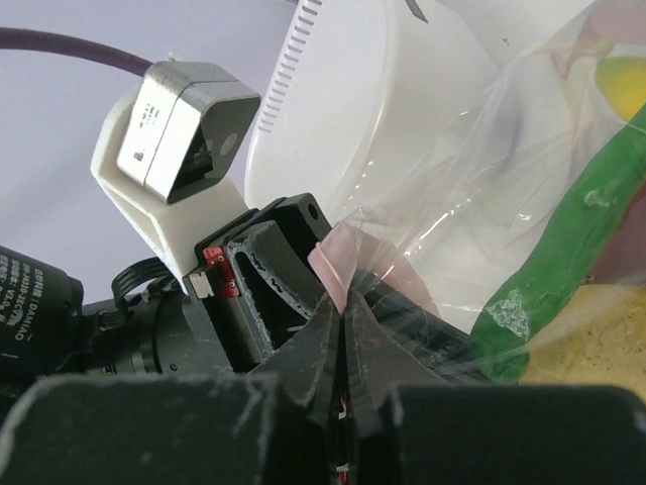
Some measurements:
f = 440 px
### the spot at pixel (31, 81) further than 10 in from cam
Yes.

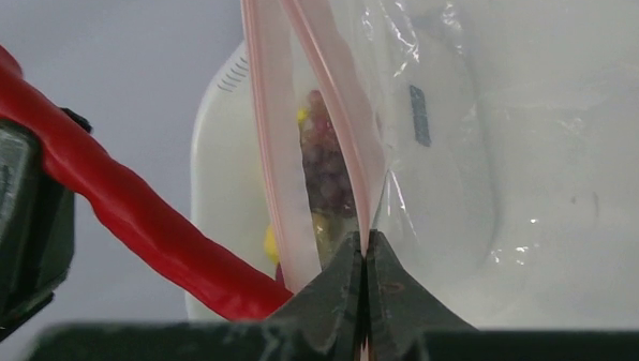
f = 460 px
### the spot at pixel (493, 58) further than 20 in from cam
No.

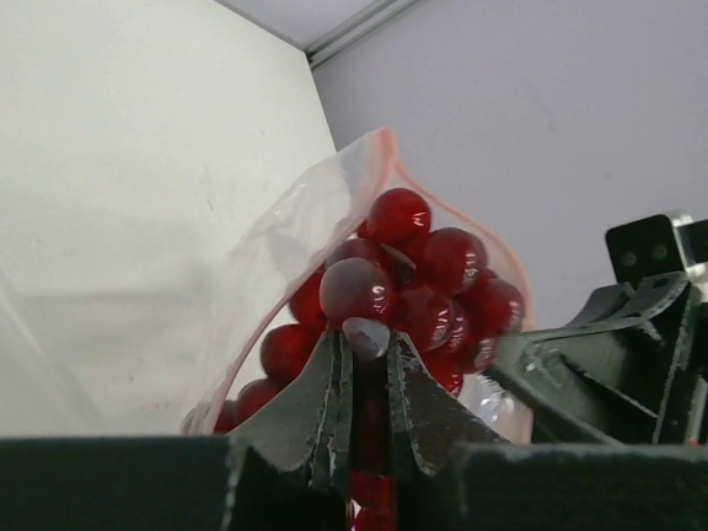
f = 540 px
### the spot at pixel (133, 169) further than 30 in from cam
No.

